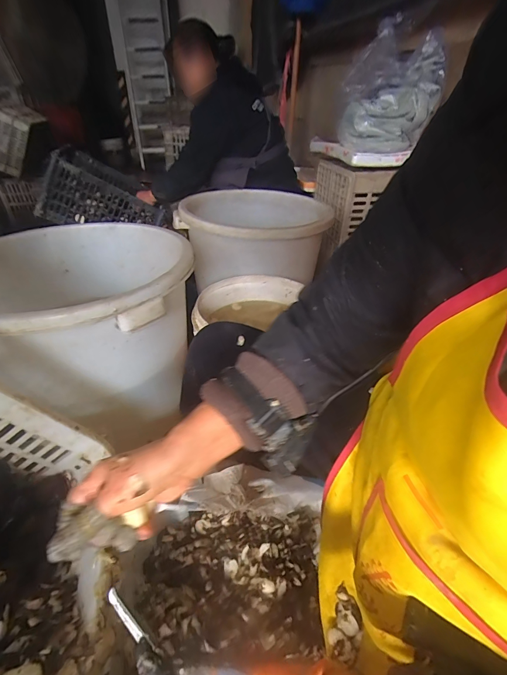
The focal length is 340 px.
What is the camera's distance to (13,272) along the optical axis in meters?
0.77

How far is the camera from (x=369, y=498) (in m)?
0.34

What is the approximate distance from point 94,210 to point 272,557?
1366mm

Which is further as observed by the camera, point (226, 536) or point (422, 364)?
point (226, 536)

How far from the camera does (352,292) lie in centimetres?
28.7

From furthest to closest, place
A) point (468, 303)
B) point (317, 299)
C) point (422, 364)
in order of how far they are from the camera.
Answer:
point (317, 299)
point (422, 364)
point (468, 303)

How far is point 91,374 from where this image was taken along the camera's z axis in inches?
22.92

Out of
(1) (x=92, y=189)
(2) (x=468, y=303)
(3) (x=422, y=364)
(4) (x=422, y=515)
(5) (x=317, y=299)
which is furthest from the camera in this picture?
(1) (x=92, y=189)

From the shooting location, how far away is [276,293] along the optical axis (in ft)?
3.05

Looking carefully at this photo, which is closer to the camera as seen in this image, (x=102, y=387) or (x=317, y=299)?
(x=317, y=299)

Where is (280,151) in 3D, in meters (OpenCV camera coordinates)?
(0.106, -0.739, 1.333)

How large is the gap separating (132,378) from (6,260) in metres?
0.43

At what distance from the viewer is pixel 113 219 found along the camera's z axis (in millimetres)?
1369

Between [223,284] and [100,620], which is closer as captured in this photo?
[100,620]

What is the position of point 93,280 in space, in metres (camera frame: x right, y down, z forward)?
(-0.426, -0.152, 0.897)

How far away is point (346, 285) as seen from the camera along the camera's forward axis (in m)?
0.29

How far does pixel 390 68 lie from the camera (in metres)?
1.16

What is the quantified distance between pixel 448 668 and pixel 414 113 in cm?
135.7

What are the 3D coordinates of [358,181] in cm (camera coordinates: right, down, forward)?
(35.6, -53.2, 114.7)

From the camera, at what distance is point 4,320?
472mm

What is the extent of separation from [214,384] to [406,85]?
4.084 ft

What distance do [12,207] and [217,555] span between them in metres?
2.66

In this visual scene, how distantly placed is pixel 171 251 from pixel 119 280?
20.6cm
